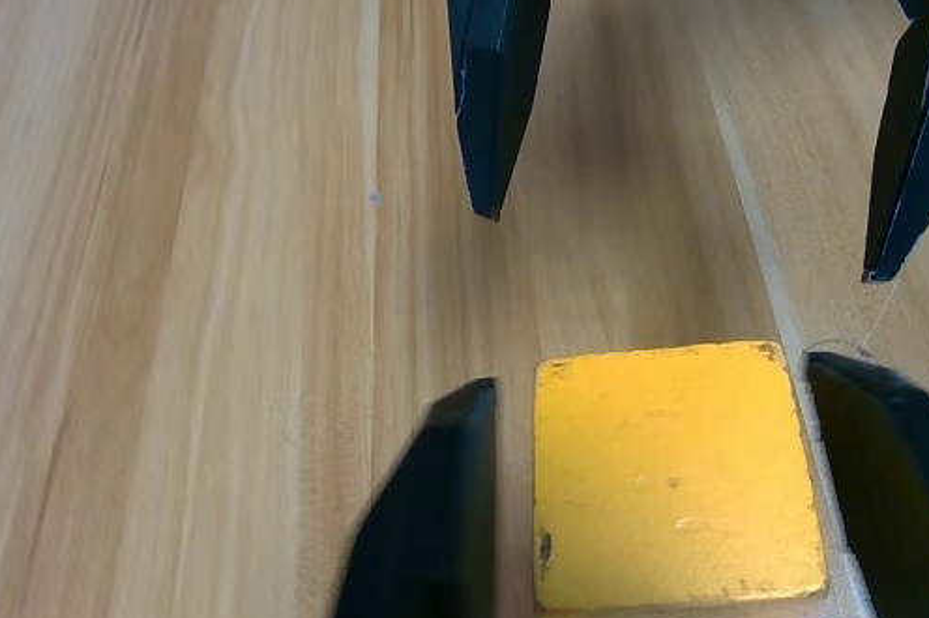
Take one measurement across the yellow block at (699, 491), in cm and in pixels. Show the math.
True size ~ 4.0 cm
Endpoints: (534, 505), (810, 483)
Size in the image = sqrt((810 - 534)**2 + (505 - 483)**2) = 277 px
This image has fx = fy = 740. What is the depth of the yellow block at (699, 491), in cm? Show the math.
Depth = focal length * true size / size in the image = 740 * 4.0 / 277 = 10.7 cm
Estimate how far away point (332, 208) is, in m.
0.286
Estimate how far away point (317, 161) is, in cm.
29.8
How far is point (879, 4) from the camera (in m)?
0.320
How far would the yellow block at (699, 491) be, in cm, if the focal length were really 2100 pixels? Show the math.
Depth = focal length * true size / size in the image = 2100 * 4.0 / 277 = 30.3 cm
